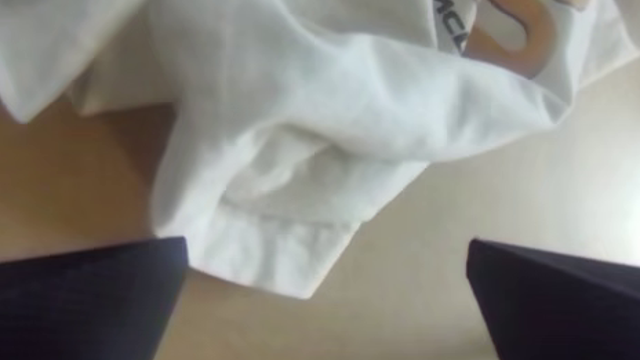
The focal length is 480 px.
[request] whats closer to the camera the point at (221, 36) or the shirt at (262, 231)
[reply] the point at (221, 36)
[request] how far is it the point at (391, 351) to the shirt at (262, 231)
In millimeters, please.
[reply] 101mm
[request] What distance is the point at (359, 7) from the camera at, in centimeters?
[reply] 19.2cm
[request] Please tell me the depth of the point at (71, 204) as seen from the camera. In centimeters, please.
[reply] 15.6cm
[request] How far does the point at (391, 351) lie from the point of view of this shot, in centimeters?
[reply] 22.7cm
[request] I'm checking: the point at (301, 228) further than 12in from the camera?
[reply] nope
